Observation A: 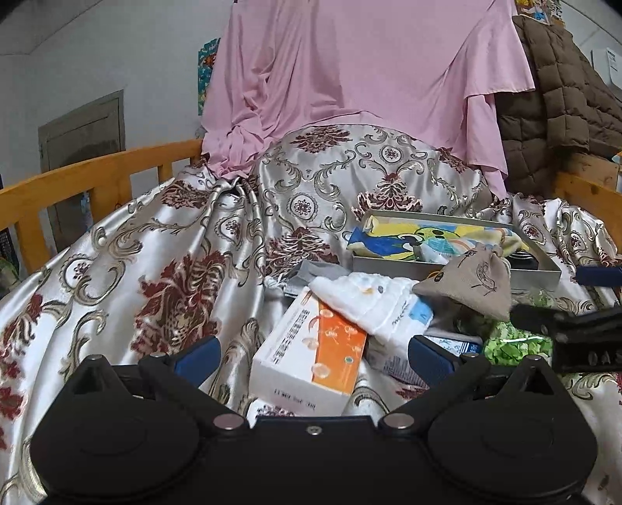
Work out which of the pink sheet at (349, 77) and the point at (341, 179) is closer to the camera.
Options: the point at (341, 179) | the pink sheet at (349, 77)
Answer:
the point at (341, 179)
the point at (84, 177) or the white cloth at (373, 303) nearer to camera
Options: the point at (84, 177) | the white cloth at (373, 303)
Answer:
the white cloth at (373, 303)
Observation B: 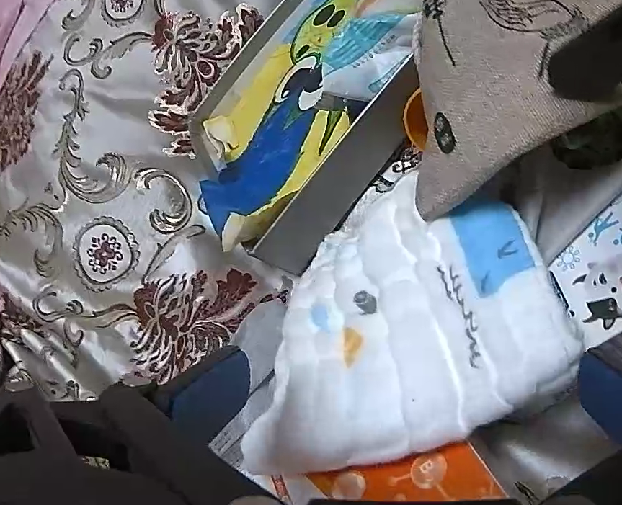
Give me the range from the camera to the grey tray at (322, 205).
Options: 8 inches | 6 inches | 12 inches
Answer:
12 inches
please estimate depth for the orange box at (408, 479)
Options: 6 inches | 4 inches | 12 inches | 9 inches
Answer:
6 inches
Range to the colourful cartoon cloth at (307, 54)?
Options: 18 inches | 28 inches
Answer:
18 inches
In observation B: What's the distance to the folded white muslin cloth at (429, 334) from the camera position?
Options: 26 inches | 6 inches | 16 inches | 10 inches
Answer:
6 inches
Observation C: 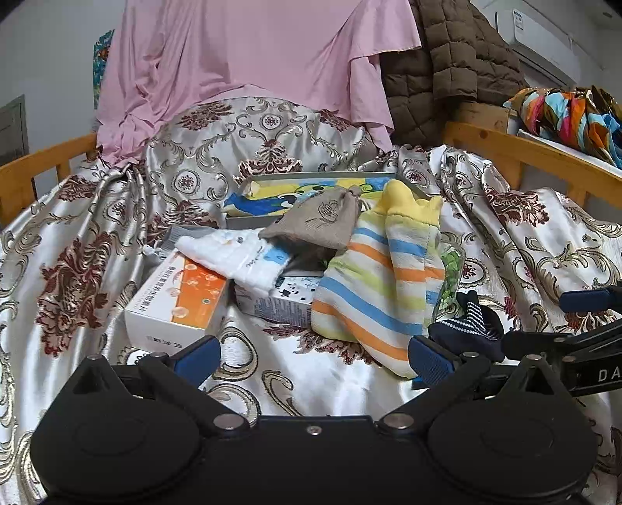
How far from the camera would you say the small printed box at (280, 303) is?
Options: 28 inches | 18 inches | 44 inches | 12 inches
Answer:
12 inches
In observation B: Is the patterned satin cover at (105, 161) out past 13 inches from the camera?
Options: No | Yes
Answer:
Yes
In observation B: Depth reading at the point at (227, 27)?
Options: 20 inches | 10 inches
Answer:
20 inches
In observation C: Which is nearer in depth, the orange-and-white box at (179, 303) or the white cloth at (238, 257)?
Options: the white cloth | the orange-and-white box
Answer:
the orange-and-white box
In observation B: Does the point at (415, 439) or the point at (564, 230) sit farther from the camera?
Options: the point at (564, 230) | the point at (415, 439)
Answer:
the point at (564, 230)
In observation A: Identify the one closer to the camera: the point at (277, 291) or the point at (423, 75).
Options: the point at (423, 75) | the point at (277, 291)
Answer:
the point at (277, 291)
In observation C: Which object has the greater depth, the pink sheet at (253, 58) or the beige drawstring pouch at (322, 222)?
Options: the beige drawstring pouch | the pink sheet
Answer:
the pink sheet
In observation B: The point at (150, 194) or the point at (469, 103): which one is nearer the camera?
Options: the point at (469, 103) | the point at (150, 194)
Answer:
the point at (469, 103)
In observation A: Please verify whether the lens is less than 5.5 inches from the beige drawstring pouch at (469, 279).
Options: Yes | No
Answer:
No
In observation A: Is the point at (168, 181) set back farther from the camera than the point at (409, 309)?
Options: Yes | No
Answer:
Yes
